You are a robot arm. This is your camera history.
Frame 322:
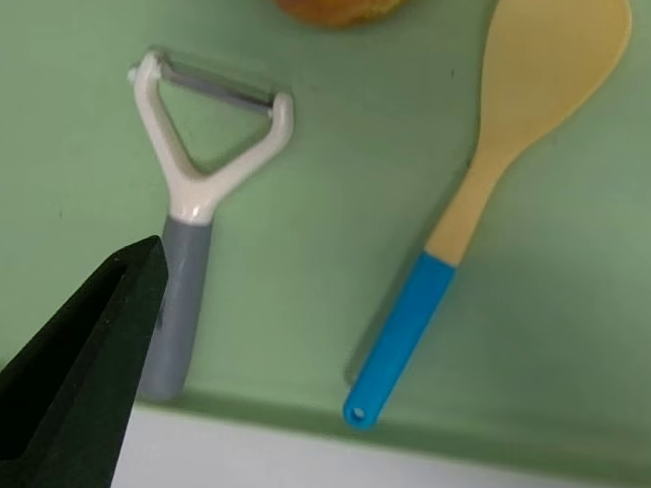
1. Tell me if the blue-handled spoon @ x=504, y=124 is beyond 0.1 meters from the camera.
yes
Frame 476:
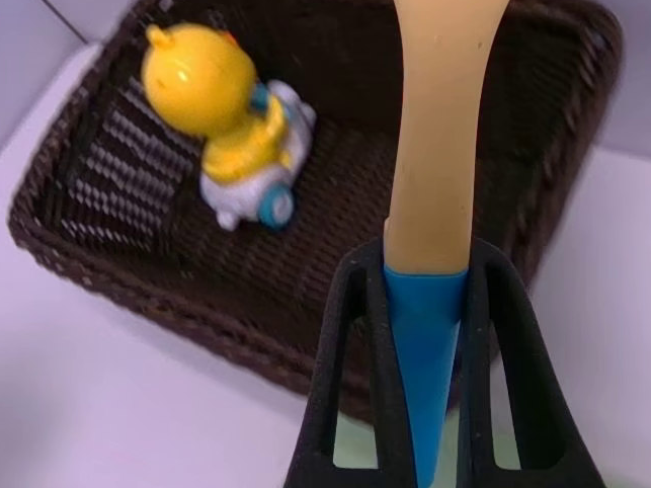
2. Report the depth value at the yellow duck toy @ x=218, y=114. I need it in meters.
roughly 0.353 meters
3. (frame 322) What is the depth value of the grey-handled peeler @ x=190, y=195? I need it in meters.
roughly 0.262 meters
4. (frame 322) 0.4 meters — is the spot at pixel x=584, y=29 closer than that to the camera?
yes
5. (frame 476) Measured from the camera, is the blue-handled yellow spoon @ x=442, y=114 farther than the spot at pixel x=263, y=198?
no
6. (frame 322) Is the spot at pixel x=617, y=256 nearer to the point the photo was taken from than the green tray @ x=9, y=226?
yes
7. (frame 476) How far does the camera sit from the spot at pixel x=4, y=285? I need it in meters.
roughly 0.518 meters
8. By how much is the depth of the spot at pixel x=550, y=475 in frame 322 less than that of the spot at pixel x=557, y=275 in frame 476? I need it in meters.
0.086 meters
